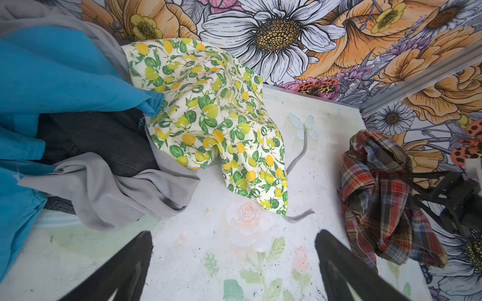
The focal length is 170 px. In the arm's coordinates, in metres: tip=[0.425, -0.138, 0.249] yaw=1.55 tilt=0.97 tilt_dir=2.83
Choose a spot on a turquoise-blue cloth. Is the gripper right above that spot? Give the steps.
Turquoise-blue cloth: at (59, 75)
Going straight down, the gripper lands at: (180, 234)
Offset right in the image ≈ -0.154 m
Offset up in the image ≈ 0.141 m
Image right, in the arm's axes = (cos(yaw), sin(yaw)) = (cos(1.55), sin(1.55)) = (0.021, 1.000)
Image up, in the arm's axes = (-sin(yaw), cos(yaw)) = (-1.000, 0.021)
Move = offset right * image right + offset up * image up = -0.154 * (0.021, 1.000) + 0.141 * (-1.000, 0.021) = (-0.144, -0.151) m
Target = tip + move = (0.425, -0.138) + (-0.144, -0.151) = (0.281, -0.289) m
Length of the move = sqrt((-0.144)^2 + (-0.151)^2) = 0.209 m
Lined up (within 0.02 m)? 0.209 >= 0.02, so no
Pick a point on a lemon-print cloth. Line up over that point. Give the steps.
Lemon-print cloth: at (213, 120)
Going straight down, the gripper lands at: (180, 234)
Offset right in the image ≈ 0.018 m
Offset up in the image ≈ 0.152 m
Image right, in the arm's axes = (cos(yaw), sin(yaw)) = (cos(1.55), sin(1.55)) = (0.021, 1.000)
Image up, in the arm's axes = (-sin(yaw), cos(yaw)) = (-1.000, 0.021)
Move = offset right * image right + offset up * image up = 0.018 * (0.021, 1.000) + 0.152 * (-1.000, 0.021) = (-0.152, 0.021) m
Target = tip + move = (0.425, -0.138) + (-0.152, 0.021) = (0.273, -0.117) m
Length of the move = sqrt((-0.152)^2 + 0.021^2) = 0.153 m
Lined up already (within 0.02 m)? 0.153 >= 0.02, so no
